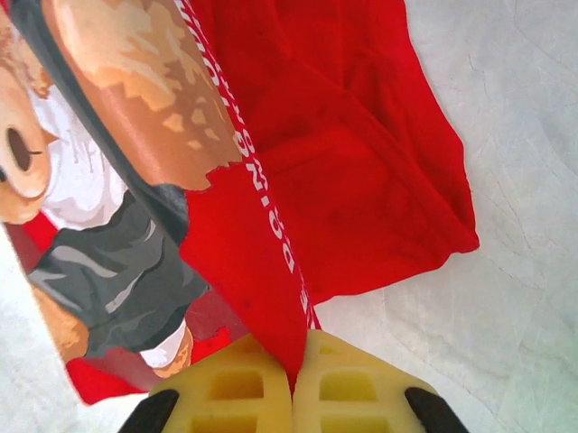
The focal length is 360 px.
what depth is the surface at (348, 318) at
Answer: 214mm
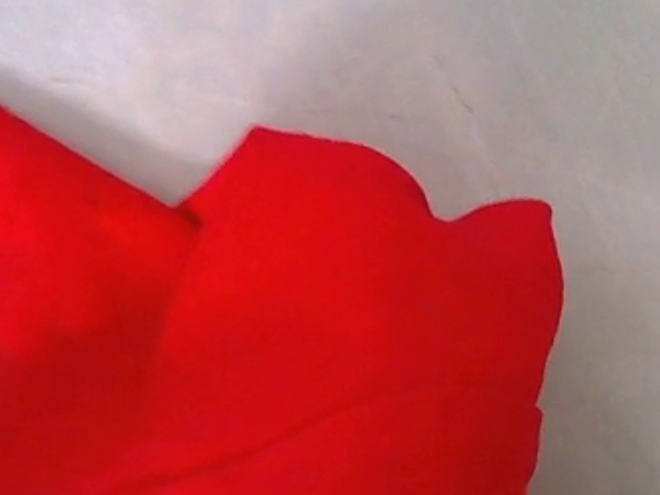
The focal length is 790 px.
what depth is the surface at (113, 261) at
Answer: 179mm
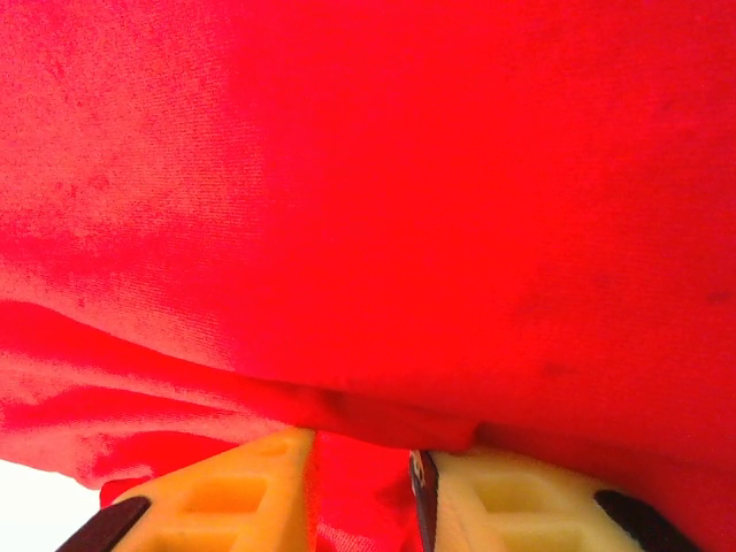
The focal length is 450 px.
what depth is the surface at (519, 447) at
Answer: 77mm
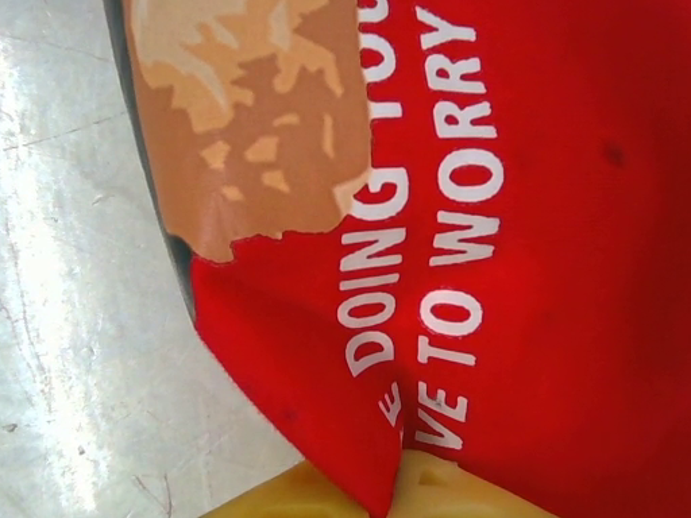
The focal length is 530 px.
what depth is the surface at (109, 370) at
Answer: 94mm
